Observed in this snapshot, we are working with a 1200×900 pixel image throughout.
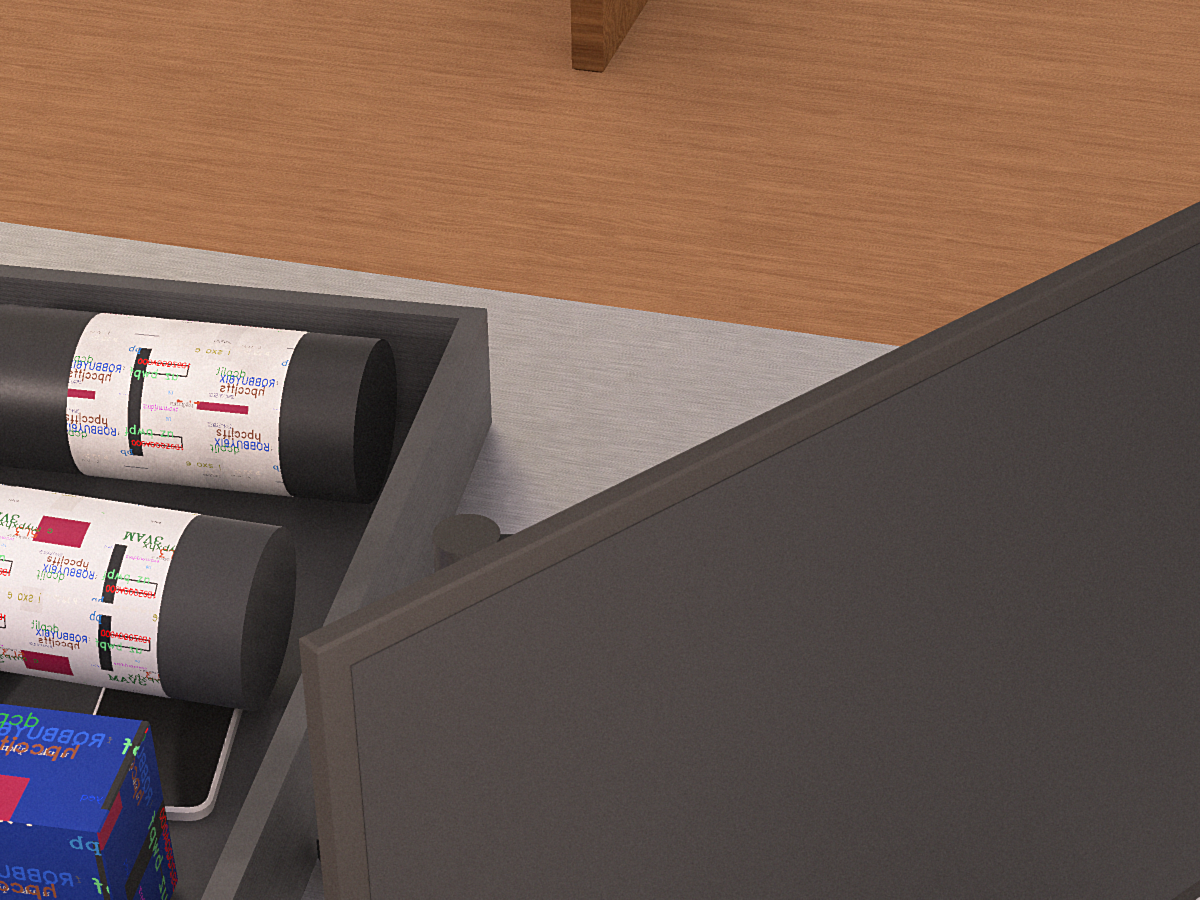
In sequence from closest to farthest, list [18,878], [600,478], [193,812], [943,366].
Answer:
[943,366] < [18,878] < [193,812] < [600,478]

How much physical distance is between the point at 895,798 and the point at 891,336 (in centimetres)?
216.7

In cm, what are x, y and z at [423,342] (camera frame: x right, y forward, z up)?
(-9.7, 141.0, 5.9)

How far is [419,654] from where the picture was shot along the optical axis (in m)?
0.64

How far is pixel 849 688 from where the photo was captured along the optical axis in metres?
0.78

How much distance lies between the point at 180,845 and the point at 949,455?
1.744ft

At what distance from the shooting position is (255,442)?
1333mm

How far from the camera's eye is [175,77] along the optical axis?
139.00 inches

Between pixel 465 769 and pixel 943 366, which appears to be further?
pixel 943 366

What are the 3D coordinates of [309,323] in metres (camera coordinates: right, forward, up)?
(-0.160, 1.417, 0.070)

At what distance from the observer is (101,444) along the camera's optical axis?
1352 millimetres

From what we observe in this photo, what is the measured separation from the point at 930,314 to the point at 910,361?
7.544ft

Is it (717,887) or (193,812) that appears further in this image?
(193,812)

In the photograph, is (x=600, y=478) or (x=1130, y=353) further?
(x=600, y=478)

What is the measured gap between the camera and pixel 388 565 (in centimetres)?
123.8

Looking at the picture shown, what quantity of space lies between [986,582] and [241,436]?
24.26 inches

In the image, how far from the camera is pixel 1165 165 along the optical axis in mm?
3292

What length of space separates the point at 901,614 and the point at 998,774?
10.8cm

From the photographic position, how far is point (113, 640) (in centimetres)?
118.6

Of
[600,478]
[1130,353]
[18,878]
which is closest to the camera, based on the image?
[1130,353]

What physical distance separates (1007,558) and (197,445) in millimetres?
636

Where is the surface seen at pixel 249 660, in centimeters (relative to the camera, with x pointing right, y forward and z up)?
(-16.2, 119.3, -9.7)

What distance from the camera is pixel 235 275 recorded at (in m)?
1.58
